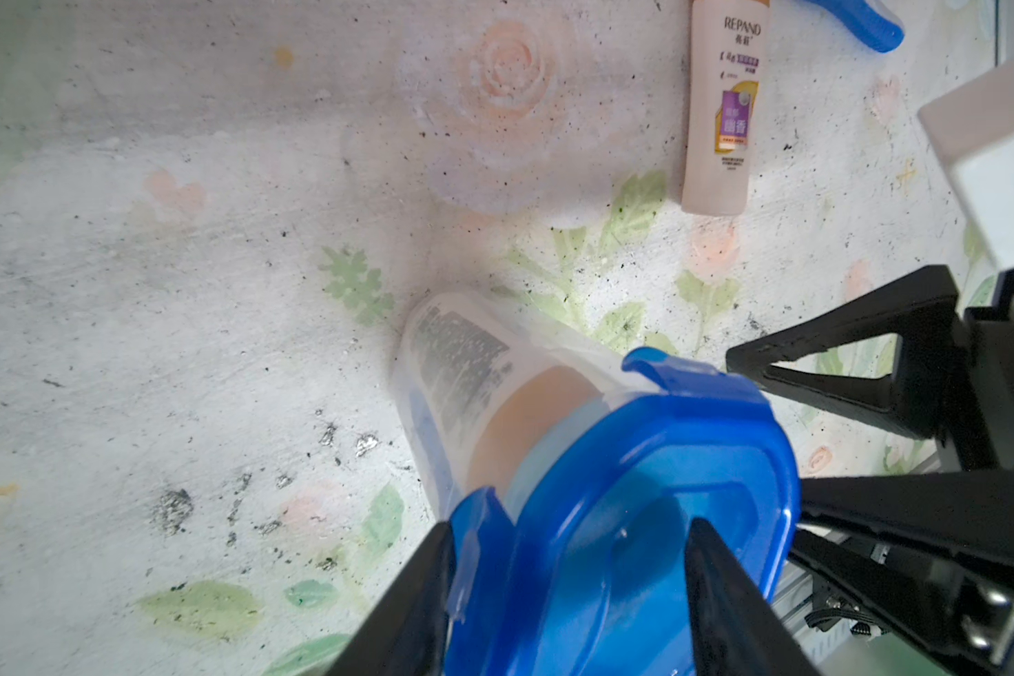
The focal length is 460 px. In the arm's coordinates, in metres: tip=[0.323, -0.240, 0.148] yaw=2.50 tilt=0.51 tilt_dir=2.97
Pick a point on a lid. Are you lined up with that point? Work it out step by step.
Lid: pixel (615, 544)
Where the gripper would land: (575, 549)
Error right in the picture ≈ 0.005 m
Error up in the picture ≈ 0.005 m
Picture right, in the arm's axes = (cos(yaw), sin(yaw)) = (cos(2.50), sin(2.50)) = (-0.801, 0.598)
Picture up, in the arm's axes = (-sin(yaw), cos(yaw)) = (-0.598, -0.801)
Move = error right * picture right + error up * picture up = 0.005 * (-0.801, 0.598) + 0.005 * (-0.598, -0.801) = (-0.007, -0.001) m
New position = tip + move = (0.323, -0.240) + (-0.007, -0.001) = (0.316, -0.241) m
Distance to move = sqrt((-0.007)^2 + (-0.001)^2) = 0.007 m
Lined up (within 0.02 m)? 0.007 < 0.02, so yes
